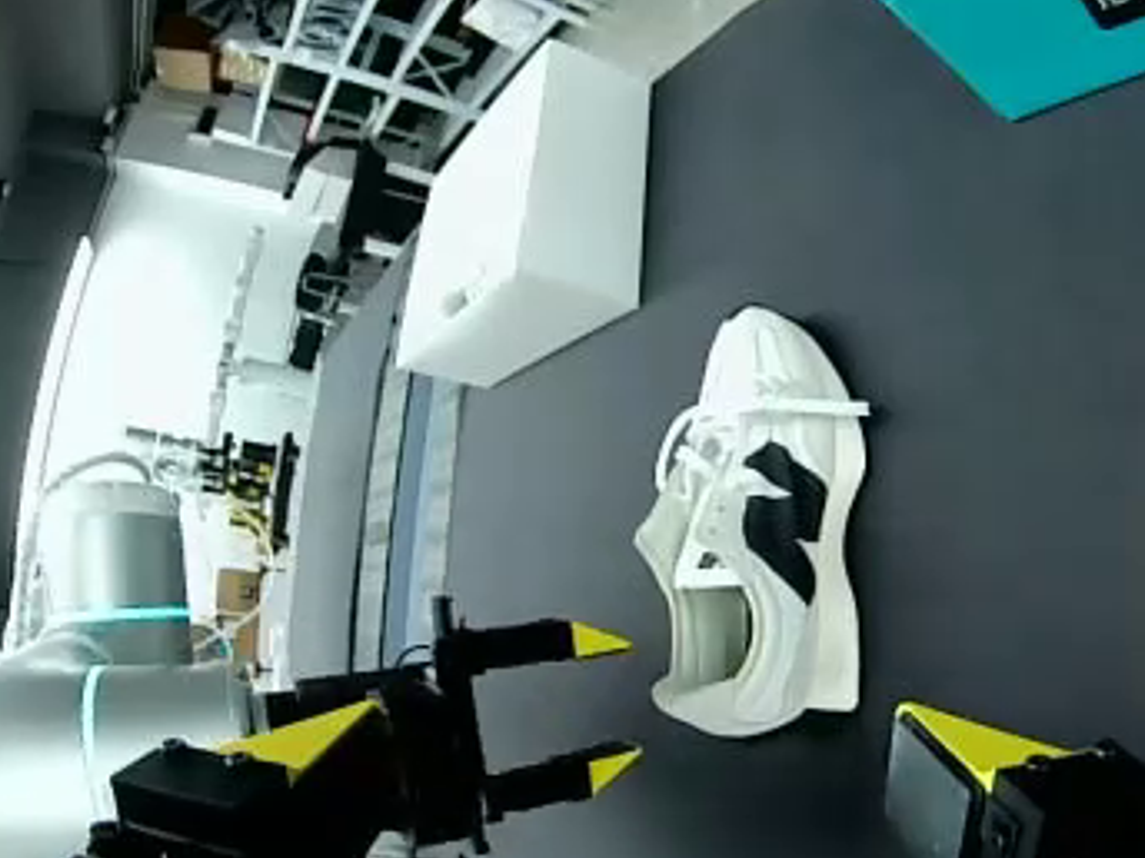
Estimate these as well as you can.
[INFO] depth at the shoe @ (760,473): 42 centimetres
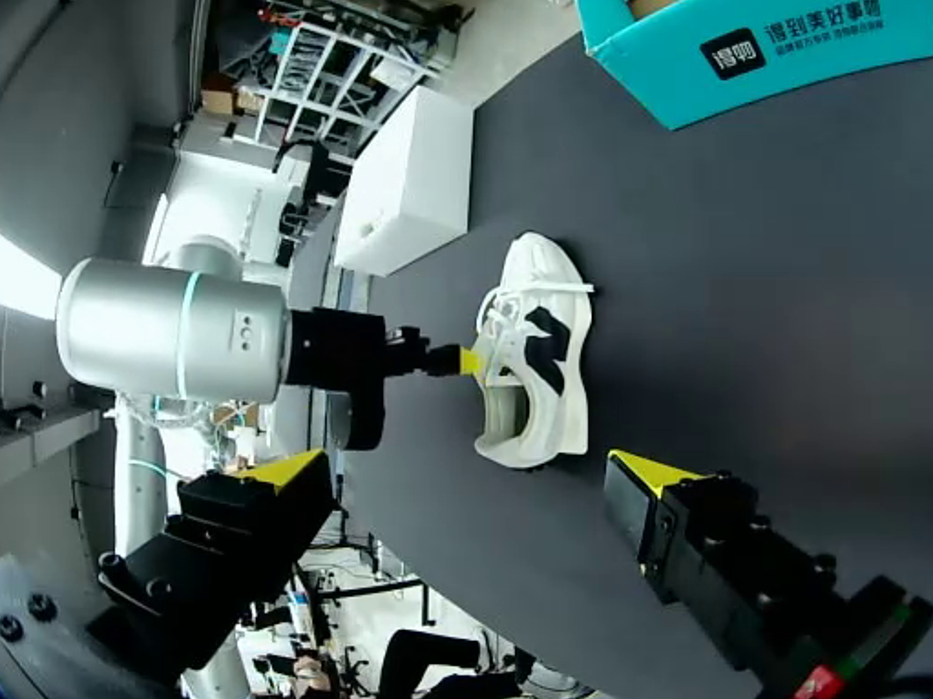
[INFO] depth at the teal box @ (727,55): 23 centimetres
